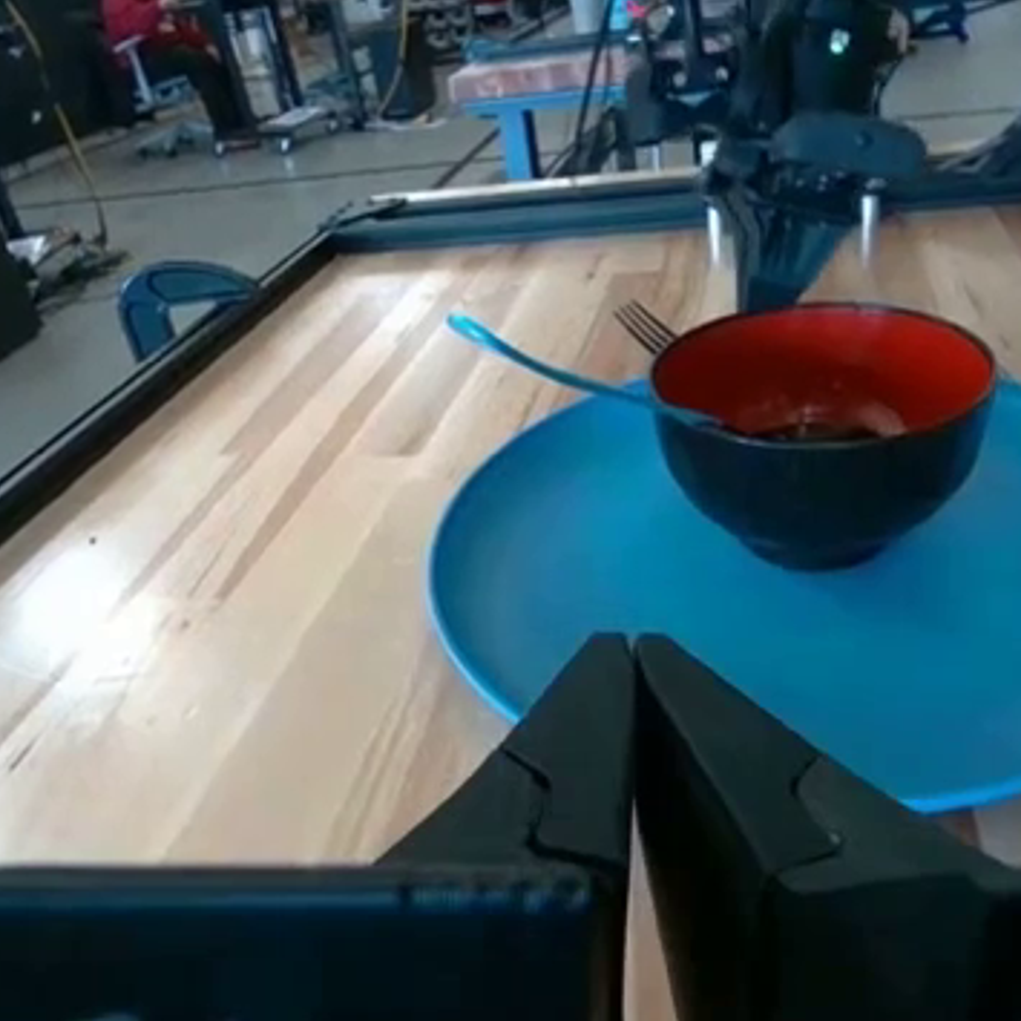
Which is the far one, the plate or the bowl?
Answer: bowl
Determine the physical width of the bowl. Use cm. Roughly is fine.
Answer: 9
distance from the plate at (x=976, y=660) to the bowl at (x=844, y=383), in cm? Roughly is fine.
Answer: 12
